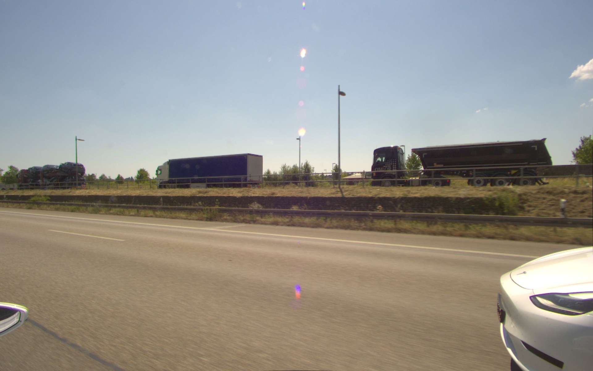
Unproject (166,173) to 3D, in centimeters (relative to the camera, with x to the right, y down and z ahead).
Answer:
(-1723, -223, 4024)

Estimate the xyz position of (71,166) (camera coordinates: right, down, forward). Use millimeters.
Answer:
(-33343, -3462, 44795)

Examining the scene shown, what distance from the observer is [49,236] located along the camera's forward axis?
11199 mm

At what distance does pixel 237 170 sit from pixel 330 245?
2559 cm

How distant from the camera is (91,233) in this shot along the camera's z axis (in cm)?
1204

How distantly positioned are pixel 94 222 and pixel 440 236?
1731 cm

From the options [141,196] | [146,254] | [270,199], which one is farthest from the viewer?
[141,196]

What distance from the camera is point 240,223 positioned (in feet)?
54.2

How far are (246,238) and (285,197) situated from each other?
8.61 metres

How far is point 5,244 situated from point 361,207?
14.4 metres

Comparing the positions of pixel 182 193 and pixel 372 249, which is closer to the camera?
pixel 372 249

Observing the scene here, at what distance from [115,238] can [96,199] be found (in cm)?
2541

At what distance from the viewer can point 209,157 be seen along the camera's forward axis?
3588 cm

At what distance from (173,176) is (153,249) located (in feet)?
109

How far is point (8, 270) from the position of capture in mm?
6060

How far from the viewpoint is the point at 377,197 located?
16.0m

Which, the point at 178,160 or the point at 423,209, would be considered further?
the point at 178,160

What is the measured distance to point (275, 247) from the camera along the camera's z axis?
8812 millimetres

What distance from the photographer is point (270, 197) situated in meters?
19.8

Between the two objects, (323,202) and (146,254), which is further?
(323,202)

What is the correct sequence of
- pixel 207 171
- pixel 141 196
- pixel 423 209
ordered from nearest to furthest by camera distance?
pixel 423 209 → pixel 141 196 → pixel 207 171

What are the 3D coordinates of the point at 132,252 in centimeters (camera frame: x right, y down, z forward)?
(-441, 158, 812)

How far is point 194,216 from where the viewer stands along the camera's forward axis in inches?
759
